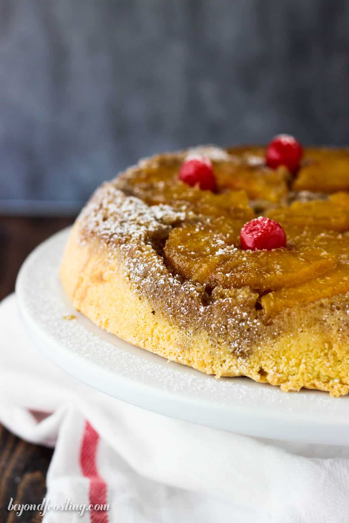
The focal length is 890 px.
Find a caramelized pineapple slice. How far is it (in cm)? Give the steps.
Position in the image: (238, 264)
Edges: (165, 248), (333, 267)
Size in pixels = √((333 - 165)² + (267 - 248)²) = 169 px
Real size ≈ 7.3 cm
Depth = focal length × real size / size in pixels = 890 × 7.3 / 169 = 38.4 cm
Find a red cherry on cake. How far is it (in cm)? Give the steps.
Position in the image: (262, 235)
Edges: (240, 235), (286, 235)
Size in pixels = 286 - 240 = 46 px
Real size ≈ 2.0 cm
Depth = focal length × real size / size in pixels = 890 × 2.0 / 46 = 38.7 cm
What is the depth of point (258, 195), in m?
0.50
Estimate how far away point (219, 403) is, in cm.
34.3
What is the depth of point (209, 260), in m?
0.39
